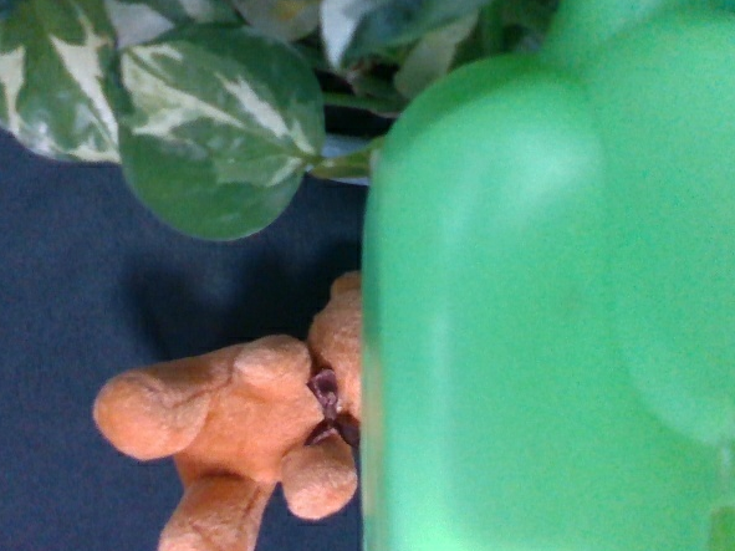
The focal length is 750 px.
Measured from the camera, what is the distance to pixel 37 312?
302mm

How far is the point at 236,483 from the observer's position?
0.258 metres

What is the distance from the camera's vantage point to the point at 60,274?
302mm

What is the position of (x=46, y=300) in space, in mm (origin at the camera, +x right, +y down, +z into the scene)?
(-128, 10, 302)

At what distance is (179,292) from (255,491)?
0.283 feet

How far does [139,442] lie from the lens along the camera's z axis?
231 mm

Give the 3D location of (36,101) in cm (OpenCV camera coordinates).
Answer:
(-6.4, -3.4, 14.6)

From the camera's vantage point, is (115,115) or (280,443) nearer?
(115,115)

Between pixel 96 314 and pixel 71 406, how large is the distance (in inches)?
1.49

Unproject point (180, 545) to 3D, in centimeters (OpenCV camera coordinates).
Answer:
(-5.7, 8.3, 23.5)

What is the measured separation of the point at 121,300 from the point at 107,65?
174 mm

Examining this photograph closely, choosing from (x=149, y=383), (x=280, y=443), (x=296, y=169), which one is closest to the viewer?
(x=296, y=169)

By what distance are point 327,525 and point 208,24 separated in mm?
221

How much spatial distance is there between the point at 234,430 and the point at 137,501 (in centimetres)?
7.4

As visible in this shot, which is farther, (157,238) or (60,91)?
(157,238)

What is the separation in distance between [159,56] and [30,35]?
0.031 meters

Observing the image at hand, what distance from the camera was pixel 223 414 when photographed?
257 mm

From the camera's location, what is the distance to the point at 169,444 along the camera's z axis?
0.778 feet

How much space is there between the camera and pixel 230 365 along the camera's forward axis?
0.263 meters

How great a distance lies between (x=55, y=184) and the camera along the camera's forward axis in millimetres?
302

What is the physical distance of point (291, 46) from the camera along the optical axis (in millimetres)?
133

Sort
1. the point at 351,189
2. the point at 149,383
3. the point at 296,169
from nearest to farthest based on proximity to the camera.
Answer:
the point at 296,169
the point at 149,383
the point at 351,189

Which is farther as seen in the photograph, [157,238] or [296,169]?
[157,238]
